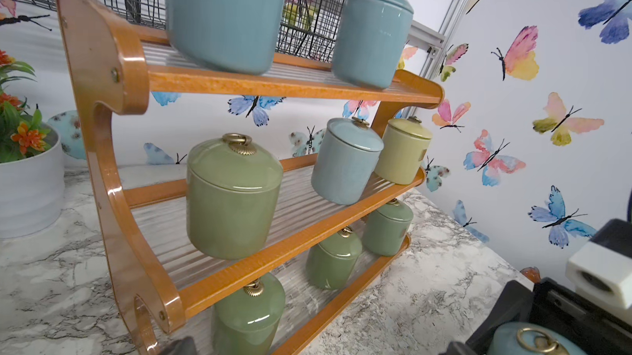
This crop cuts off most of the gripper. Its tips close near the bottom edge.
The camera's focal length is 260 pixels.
three-part end effector move to the blue canister at (x=224, y=3): left: 53 mm; up: 117 mm; forward: 125 mm
gap fingertips the yellow canister at (x=407, y=137): 387 mm
the green canister at (x=248, y=312) lateral offset from jaws: left: 66 mm
depth of the green canister at (x=248, y=312): 258 mm
